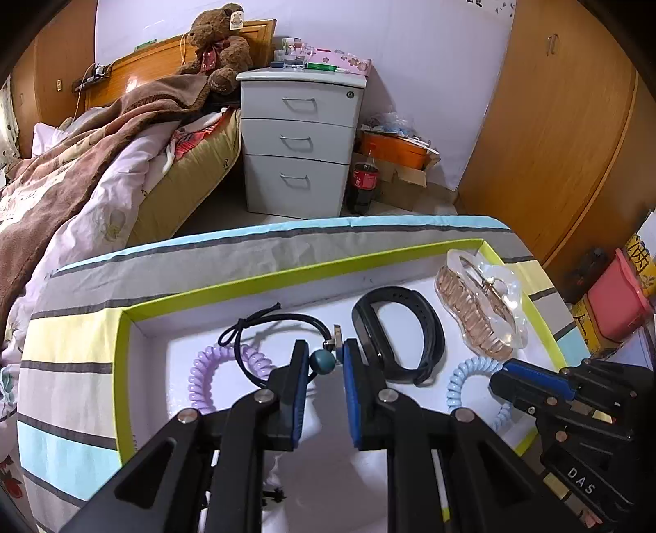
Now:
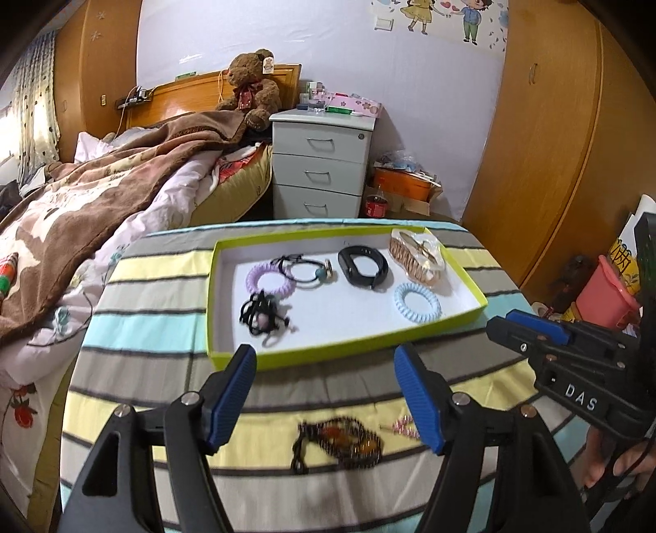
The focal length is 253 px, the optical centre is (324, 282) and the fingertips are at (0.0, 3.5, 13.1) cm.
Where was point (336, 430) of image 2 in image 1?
out of view
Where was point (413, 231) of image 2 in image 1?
[471, 251]
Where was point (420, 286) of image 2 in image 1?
[488, 361]
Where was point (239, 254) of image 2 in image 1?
[172, 323]
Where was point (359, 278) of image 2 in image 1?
[396, 371]
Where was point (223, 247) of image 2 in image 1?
[137, 318]
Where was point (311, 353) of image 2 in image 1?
out of view
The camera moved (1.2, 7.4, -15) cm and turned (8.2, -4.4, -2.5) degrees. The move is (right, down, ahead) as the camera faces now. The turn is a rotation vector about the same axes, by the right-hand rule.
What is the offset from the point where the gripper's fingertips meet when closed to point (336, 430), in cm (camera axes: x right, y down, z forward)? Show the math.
In image 1: out of view, so can't triangulate
Estimated depth: about 16.0 cm
Right of the camera: about 0.9 cm
Down from the camera: about 10.7 cm
Offset = (right, down, depth) - fingertips = (0.9, 10.7, 16.0) - (0.0, 3.5, 13.1) = (0.9, 7.2, 2.9) cm
Between the fingers? no
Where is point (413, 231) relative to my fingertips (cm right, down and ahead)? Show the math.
In image 1: (471, 251)
Lens distortion: large, but it mostly cancels out here
Without the rotation = (471, 251) rotated by (-8.2, 4.4, 2.5) degrees = (498, 294)
Disparity in x = 498 - 413 = 85 px
Pixels from centre = 498 - 324 = 174 px
Depth = (focal length * move right - pixels from centre * move ahead) / disparity = (253 * 1.2 - 174 * (-15)) / 85 = (303.6 - (-2610)) / 85 = 2913.6 / 85 = 34.3 cm
Right of the camera: about 12.8 cm
Down from the camera: about -7.3 cm
Offset = (right, down, depth) - fingertips = (12.8, -7.3, 34.3) - (0.0, 3.5, 13.1) = (12.8, -10.8, 21.2) cm
Between the fingers? no
